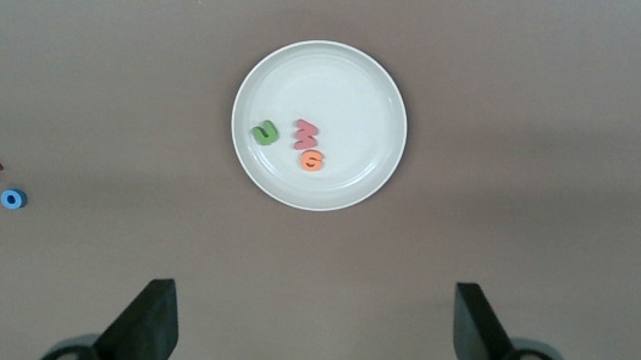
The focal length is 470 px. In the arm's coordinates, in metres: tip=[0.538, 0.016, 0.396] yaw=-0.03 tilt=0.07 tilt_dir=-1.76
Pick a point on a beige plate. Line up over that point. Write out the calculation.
Beige plate: pixel (336, 89)
Where the gripper would land: (342, 109)
Gap right in the image ~ -0.007 m
Gap up in the image ~ 0.024 m
Image right, in the arm's axes = (cos(yaw), sin(yaw)) = (cos(-0.03), sin(-0.03)) = (1.000, -0.030)
Image up, in the arm's axes = (-sin(yaw), cos(yaw)) = (0.030, 1.000)
Move = gap right * image right + gap up * image up = -0.007 * (1.000, -0.030) + 0.024 * (0.030, 1.000) = (-0.006, 0.024) m
Goal = tip + move = (0.538, 0.016) + (-0.006, 0.024) = (0.532, 0.040) m
Length of the move = sqrt((-0.006)**2 + 0.024**2) = 0.025 m
Already lined up (within 0.02 m)? 0.025 >= 0.02, so no
